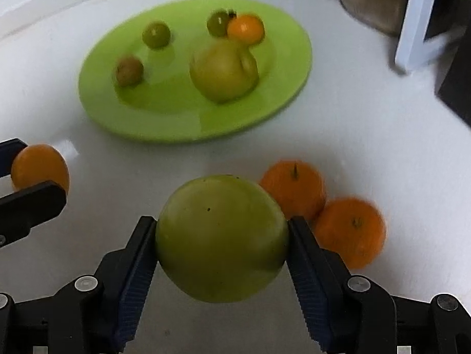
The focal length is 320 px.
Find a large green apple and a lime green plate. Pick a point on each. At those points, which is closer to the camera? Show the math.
Large green apple: pixel (221, 230), depth ≈ 9.2 cm
Lime green plate: pixel (161, 110), depth ≈ 25.3 cm
Compare the depths: 9.2 < 25.3
Closer to the camera: large green apple
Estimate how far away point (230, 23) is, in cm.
29.2
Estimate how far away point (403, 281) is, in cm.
15.1
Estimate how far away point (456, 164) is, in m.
0.196
